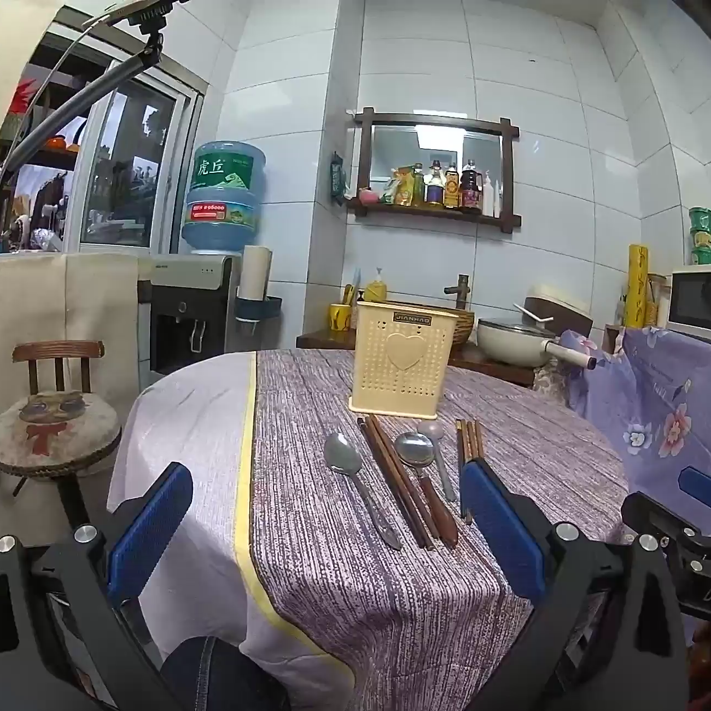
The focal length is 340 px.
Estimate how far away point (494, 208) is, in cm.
115.4
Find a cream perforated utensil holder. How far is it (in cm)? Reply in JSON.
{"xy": [403, 344], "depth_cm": 44.6}
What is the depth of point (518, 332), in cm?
88.8
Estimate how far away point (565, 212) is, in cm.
110.2
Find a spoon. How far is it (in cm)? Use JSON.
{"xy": [339, 455], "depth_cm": 31.8}
